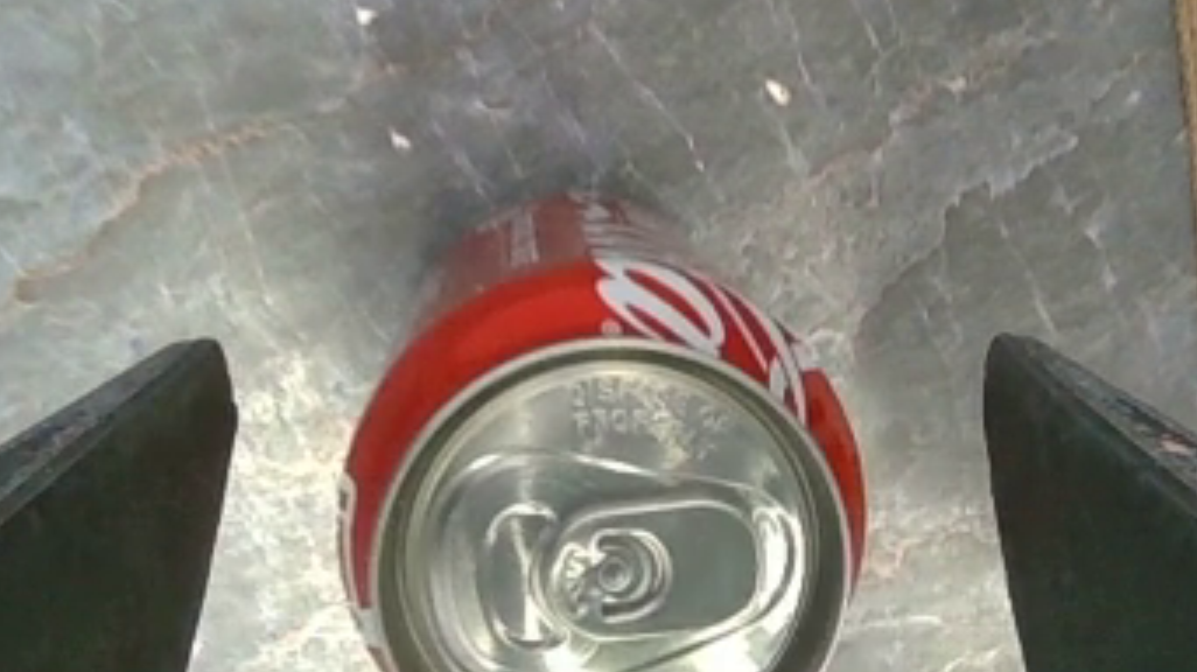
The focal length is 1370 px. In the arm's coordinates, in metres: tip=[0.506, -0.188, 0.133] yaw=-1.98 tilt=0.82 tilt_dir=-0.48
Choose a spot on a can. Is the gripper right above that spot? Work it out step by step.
Can: at (603, 551)
Spot straight below the gripper: (600, 362)
Offset right in the picture: about -0.001 m
Offset up in the picture: about -0.021 m
Picture right, in the arm's axes = (cos(yaw), sin(yaw)) = (cos(-1.98), sin(-1.98)) = (-0.398, -0.917)
Picture up, in the arm's axes = (-sin(yaw), cos(yaw)) = (0.917, -0.398)
Move = offset right * picture right + offset up * picture up = -0.001 * (-0.398, -0.917) + (-0.021) * (0.917, -0.398) = (-0.019, 0.009) m
Target = tip + move = (0.506, -0.188) + (-0.019, 0.009) = (0.487, -0.179) m
Distance to move = sqrt((-0.019)^2 + 0.009^2) = 0.021 m
Lined up (within 0.02 m)? 0.021 >= 0.02, so no
